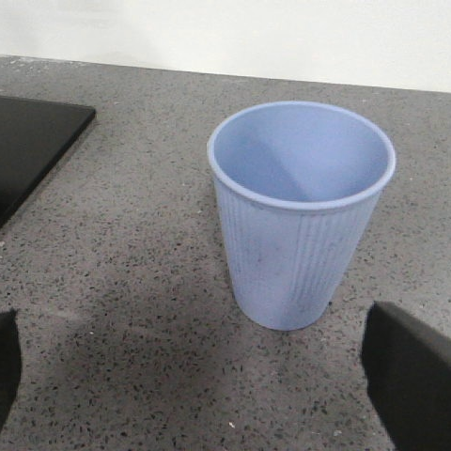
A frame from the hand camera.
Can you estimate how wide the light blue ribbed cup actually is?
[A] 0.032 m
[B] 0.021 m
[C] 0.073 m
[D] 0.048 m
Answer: C
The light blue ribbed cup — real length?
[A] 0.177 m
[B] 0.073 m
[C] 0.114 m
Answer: C
